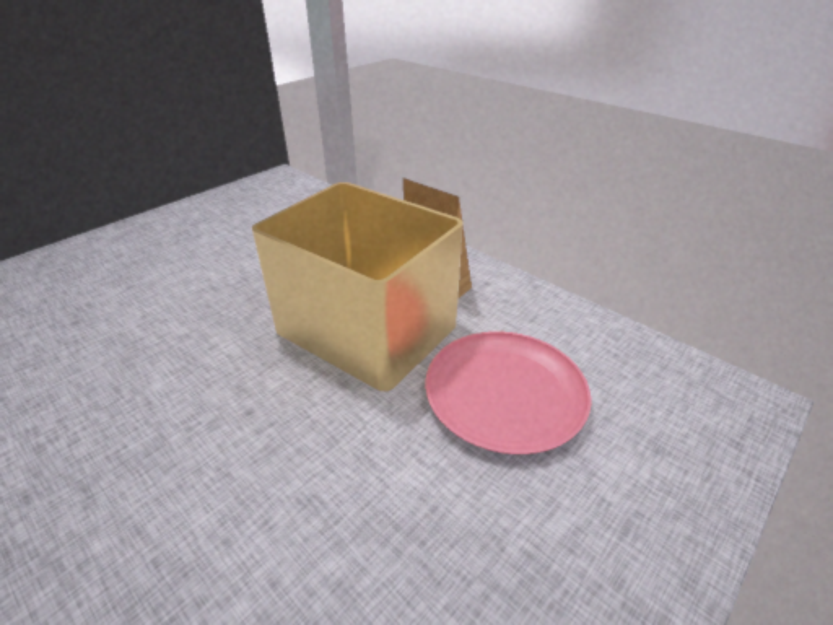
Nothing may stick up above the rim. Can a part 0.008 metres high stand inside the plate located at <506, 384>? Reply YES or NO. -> YES
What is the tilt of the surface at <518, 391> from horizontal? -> 0°
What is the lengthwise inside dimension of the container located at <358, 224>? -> 0.190 metres
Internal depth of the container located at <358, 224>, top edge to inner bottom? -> 0.151 metres
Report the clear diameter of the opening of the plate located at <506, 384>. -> 0.180 metres
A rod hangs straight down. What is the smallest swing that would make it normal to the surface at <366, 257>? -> 90°
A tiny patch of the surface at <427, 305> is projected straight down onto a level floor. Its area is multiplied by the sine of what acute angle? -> 0°
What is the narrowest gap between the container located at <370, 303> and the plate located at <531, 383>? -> 0.019 metres
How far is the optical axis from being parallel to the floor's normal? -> 51°
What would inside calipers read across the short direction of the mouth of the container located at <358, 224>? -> 0.153 metres
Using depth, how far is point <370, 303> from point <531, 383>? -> 0.222 metres
